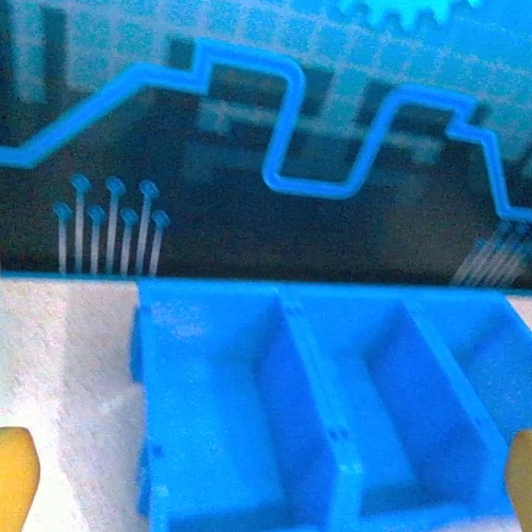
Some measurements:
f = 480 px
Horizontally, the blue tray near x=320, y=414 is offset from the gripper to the right.
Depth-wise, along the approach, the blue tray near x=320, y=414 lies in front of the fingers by 9.3 inches.
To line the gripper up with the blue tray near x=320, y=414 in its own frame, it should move 1.7 inches right and 8.2 inches down.
